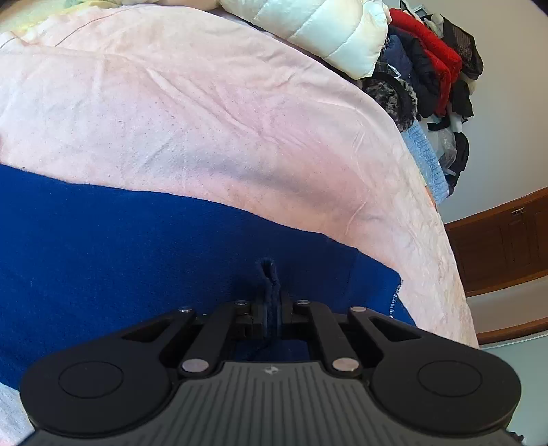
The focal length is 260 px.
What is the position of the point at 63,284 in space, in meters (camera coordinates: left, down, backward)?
(0.104, 0.029, -0.094)

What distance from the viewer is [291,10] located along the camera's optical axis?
250mm

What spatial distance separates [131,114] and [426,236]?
49.0cm

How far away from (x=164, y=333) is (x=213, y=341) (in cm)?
1.7

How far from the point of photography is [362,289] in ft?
0.768

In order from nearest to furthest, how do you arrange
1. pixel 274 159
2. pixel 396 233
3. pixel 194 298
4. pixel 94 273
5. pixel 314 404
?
pixel 314 404, pixel 94 273, pixel 194 298, pixel 274 159, pixel 396 233

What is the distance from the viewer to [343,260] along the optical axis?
8.80 inches

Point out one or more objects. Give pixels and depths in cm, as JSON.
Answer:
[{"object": "pink sheet", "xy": [206, 103], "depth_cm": 18.6}, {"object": "blue garment", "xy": [137, 261], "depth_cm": 12.4}]

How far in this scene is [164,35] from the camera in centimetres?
18.9

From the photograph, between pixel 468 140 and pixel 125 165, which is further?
pixel 468 140

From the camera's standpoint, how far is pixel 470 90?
120.8 centimetres

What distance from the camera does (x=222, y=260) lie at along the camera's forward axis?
155 mm

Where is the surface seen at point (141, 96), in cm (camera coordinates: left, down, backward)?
(9.5, -9.4, -15.3)

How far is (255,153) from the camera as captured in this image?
0.628ft

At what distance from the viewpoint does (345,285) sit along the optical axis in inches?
8.61

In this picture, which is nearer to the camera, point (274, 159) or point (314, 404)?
point (314, 404)

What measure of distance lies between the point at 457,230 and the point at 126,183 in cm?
240.9

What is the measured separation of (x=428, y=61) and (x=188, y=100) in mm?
1411
